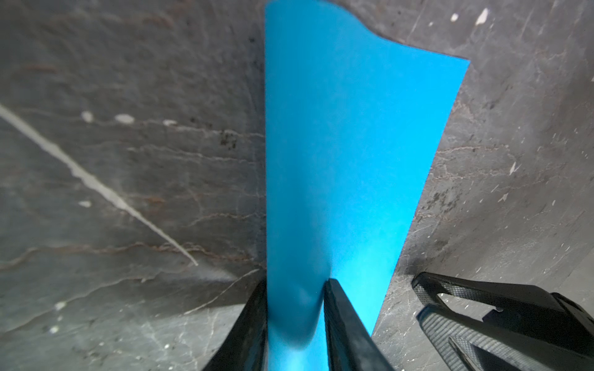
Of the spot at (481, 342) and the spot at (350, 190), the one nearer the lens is the spot at (350, 190).
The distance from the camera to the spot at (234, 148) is 7cm.
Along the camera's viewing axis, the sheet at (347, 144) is 8cm out.
